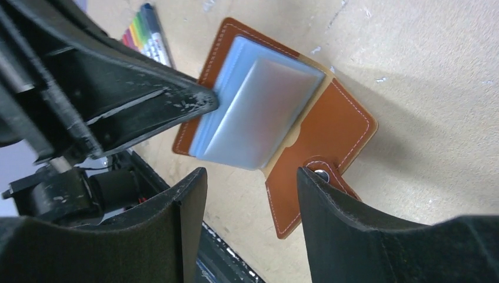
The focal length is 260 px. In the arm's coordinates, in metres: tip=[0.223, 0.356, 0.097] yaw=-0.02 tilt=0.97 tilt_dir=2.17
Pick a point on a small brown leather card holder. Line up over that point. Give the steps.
Small brown leather card holder: at (335, 127)
Where the gripper would land: (296, 157)
Gap right in the picture: about 0.031 m
Gap up in the picture: about 0.025 m
Picture right, in the arm's axes = (cos(yaw), sin(yaw)) = (cos(-0.02), sin(-0.02)) = (1.000, -0.020)
Picture up, in the arm's axes = (-sin(yaw), cos(yaw)) = (0.020, 1.000)
Move = gap right * picture right + gap up * picture up = 0.031 * (1.000, -0.020) + 0.025 * (0.020, 1.000) = (0.032, 0.024) m
Target = tip + move = (0.223, 0.356) + (0.032, 0.024) = (0.255, 0.380) m
Length of the move = sqrt(0.032^2 + 0.024^2) = 0.040 m
Already lined up (within 0.02 m)? 0.040 >= 0.02, so no
